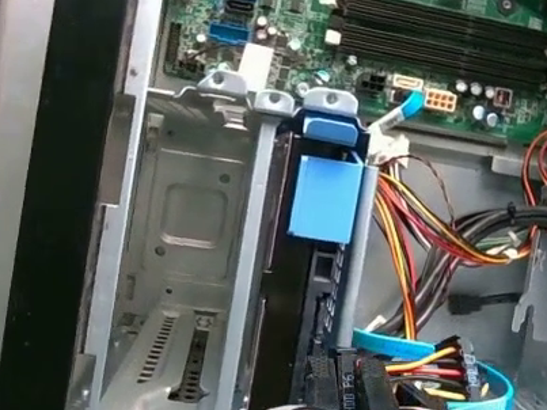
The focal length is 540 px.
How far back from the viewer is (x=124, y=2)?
0.482ft

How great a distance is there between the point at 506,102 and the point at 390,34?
0.081m

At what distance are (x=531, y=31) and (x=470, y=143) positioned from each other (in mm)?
75

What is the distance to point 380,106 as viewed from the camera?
1.014ft

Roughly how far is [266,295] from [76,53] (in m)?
0.093

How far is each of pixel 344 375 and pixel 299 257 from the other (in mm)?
43

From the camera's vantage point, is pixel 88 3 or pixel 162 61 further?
pixel 162 61

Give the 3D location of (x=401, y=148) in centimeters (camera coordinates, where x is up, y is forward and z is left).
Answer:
(3.3, 31.3, -7.6)

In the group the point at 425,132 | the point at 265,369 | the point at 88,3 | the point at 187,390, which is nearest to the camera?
the point at 88,3

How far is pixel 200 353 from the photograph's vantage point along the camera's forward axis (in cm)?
26.2

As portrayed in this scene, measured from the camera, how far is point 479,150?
0.326m

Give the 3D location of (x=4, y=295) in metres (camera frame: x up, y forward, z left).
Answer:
(-0.052, 0.329, 0.157)

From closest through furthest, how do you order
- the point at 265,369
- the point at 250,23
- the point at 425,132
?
the point at 265,369 → the point at 250,23 → the point at 425,132

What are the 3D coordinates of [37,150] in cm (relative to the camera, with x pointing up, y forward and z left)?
(1.5, 15.0, 6.4)

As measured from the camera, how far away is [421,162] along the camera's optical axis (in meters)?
0.325

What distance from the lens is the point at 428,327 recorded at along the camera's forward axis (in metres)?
0.341

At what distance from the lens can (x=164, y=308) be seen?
0.321 m

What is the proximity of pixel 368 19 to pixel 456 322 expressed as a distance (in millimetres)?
197

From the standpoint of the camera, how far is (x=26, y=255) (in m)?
0.152

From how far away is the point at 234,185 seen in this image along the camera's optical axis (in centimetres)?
32.4

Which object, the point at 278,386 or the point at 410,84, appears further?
the point at 410,84

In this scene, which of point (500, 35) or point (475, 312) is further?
point (475, 312)

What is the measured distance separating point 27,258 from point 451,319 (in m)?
0.268
